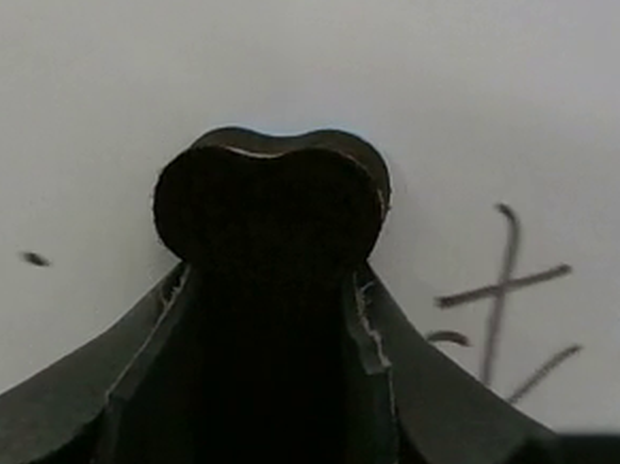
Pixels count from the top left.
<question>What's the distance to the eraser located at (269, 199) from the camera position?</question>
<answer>13.3 cm</answer>
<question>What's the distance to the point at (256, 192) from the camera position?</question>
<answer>13.3 cm</answer>
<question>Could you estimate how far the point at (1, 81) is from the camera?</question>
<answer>14.8 cm</answer>
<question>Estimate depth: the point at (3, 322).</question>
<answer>16.0 cm</answer>
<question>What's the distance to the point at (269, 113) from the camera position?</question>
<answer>15.1 cm</answer>
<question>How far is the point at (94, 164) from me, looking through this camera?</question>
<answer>15.4 cm</answer>
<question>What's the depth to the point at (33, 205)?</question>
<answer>15.5 cm</answer>
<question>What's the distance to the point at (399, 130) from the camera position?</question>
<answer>15.4 cm</answer>
